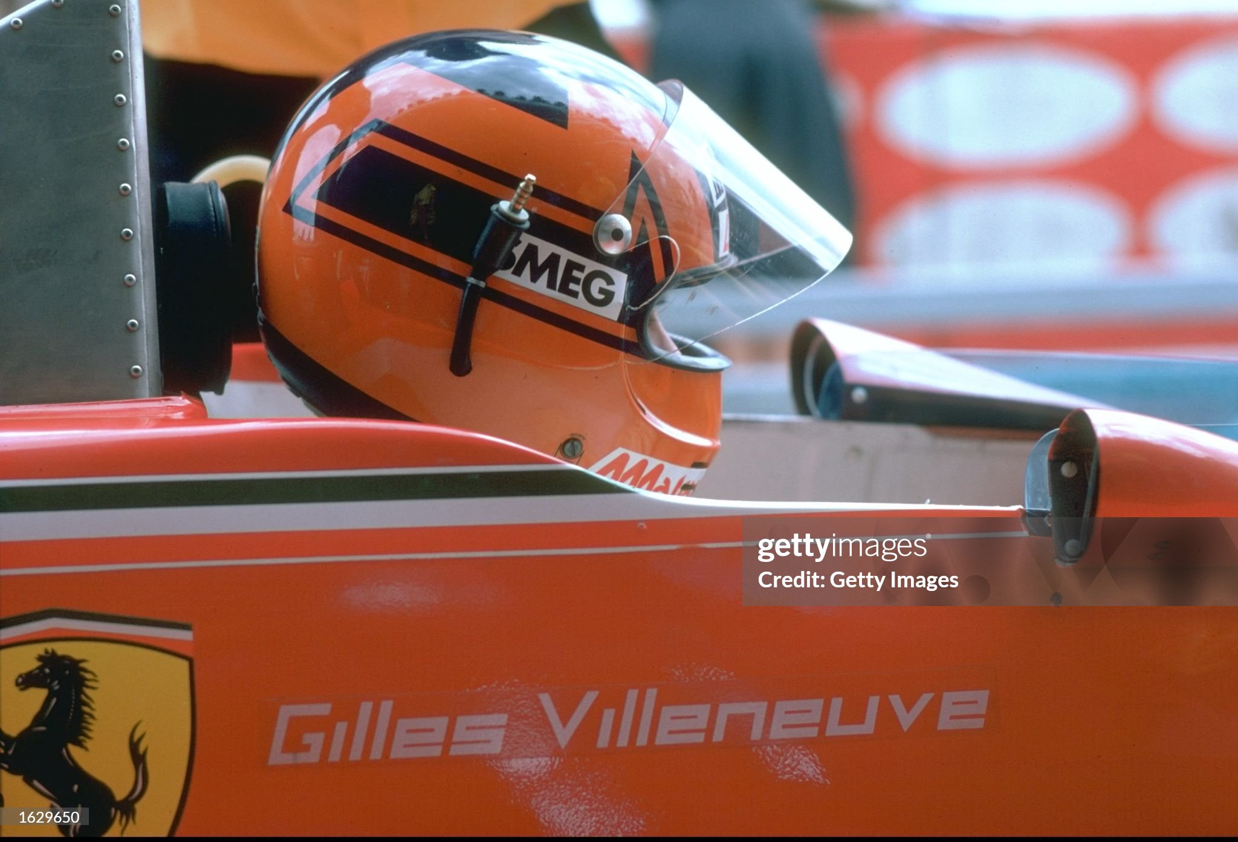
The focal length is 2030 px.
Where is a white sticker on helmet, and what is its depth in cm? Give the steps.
Position in the image: (566, 276)
Edges: (511, 255), (624, 299)
Apparent size = sqrt((624 - 511)^2 + (299 - 255)^2) = 121 px
Physical size ≈ 7.1 cm
Depth = focal length * physical size / apparent size = 2030 * 7.1 / 121 = 119.1 cm
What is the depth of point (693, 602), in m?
1.064
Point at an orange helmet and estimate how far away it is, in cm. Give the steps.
Position in the image: (535, 259)
Edges: (263, 209), (817, 279)
Apparent size = sqrt((817 - 263)^2 + (279 - 209)^2) = 558 px
Physical size ≈ 33.2 cm
Depth = focal length * physical size / apparent size = 2030 * 33.2 / 558 = 120.8 cm
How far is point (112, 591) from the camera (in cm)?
103.8
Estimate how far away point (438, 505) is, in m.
1.059
